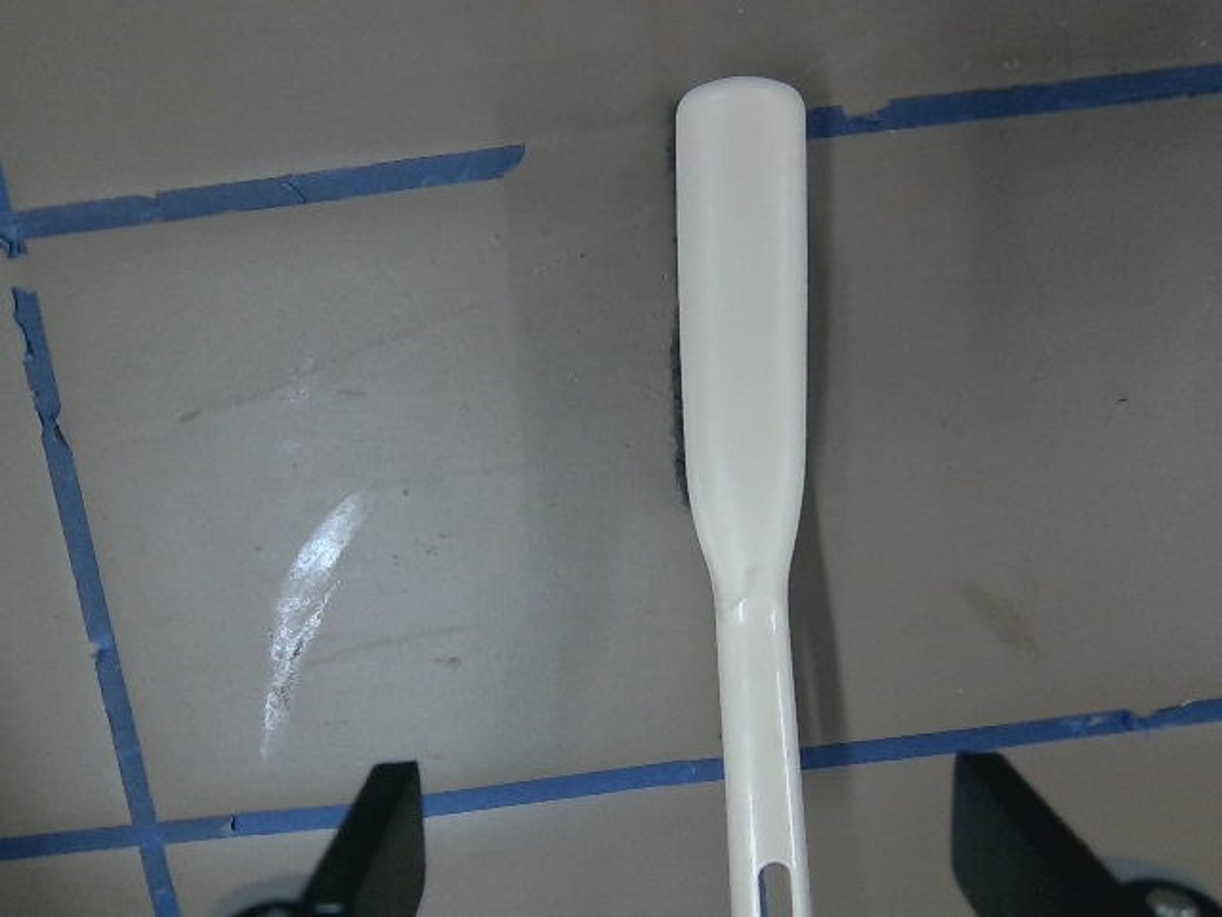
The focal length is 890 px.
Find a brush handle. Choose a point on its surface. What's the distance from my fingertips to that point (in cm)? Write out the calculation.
Where the fingertips would meet: at (680, 778), depth: about 16.0 cm
Brush handle: at (739, 128), depth: about 25.9 cm
Ahead = object depth - fingertip depth = 25.9 - 16.0 = 9.9 cm
Right of the fingertips: about 2.5 cm
Down from the fingertips: about -15.4 cm
Distance = sqrt(ahead^2 + right^2 + down^2) = sqrt(9.9^2 + 2.5^2 + (-15.4)^2) = 18.5 cm
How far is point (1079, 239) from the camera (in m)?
0.32
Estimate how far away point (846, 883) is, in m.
0.37
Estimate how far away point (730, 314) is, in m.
0.27
